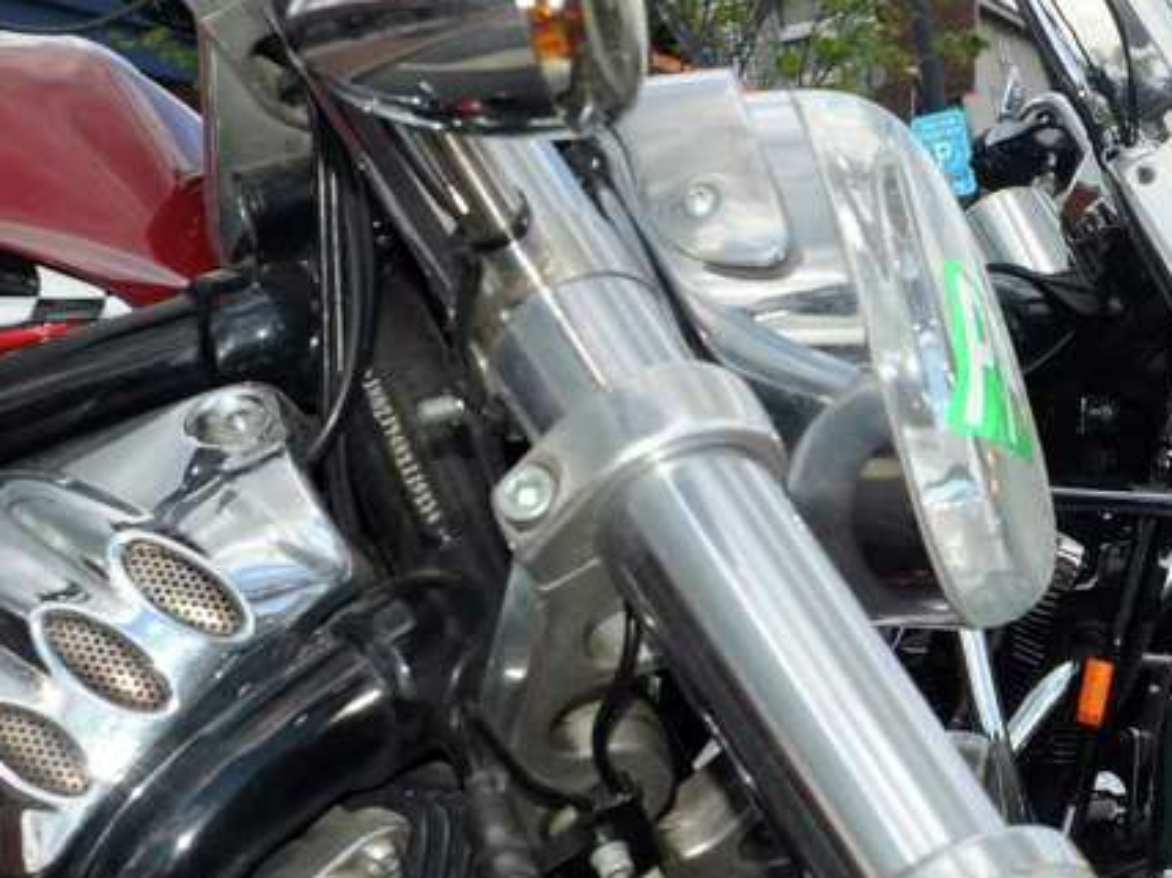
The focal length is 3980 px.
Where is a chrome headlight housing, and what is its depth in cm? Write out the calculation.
Pixel: (868, 305)
Opposite edges: (709, 75), (1019, 615)
Size in the image = √((1019 − 709)² + (615 − 75)²) = 623 px
True size ≈ 26.4 cm
Depth = focal length × true size / size in the image = 3980 × 26.4 / 623 = 168.7 cm
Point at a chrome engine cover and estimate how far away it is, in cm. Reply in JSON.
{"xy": [37, 624], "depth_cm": 180.4}
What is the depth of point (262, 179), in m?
1.88
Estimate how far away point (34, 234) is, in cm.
190.3
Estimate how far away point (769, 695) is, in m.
1.57
